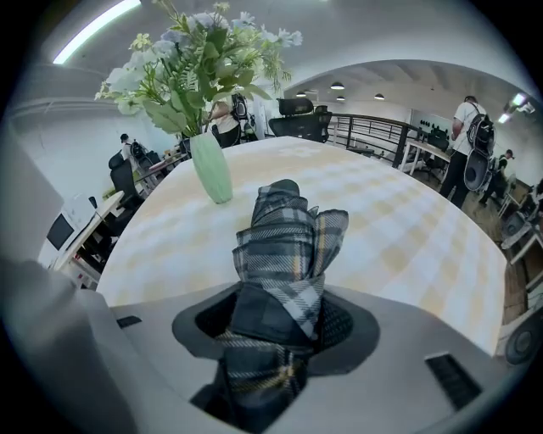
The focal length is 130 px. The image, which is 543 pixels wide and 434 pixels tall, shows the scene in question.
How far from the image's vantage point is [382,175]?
1.041 ft

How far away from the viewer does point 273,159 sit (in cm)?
49.4

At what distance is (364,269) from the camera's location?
139 mm

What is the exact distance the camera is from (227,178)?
245 millimetres

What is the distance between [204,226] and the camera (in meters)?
0.24

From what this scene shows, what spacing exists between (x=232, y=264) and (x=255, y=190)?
199mm

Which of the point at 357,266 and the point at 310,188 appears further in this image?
the point at 310,188

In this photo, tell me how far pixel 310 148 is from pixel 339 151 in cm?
14.2

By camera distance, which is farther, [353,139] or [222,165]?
[353,139]

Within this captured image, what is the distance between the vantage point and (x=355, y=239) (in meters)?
0.18

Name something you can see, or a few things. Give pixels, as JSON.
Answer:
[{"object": "umbrella", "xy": [284, 247]}, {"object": "pale checked cloth", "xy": [399, 228]}]

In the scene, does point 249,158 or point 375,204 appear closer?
point 375,204

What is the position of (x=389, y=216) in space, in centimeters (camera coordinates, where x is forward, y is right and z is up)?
(19.8, 22.8, 0.6)

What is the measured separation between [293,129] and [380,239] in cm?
134.0

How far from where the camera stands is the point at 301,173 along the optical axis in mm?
363

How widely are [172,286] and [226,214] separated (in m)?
0.16

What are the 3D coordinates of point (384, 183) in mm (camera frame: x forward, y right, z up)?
(284, 316, 101)

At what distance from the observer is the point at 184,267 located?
0.567ft
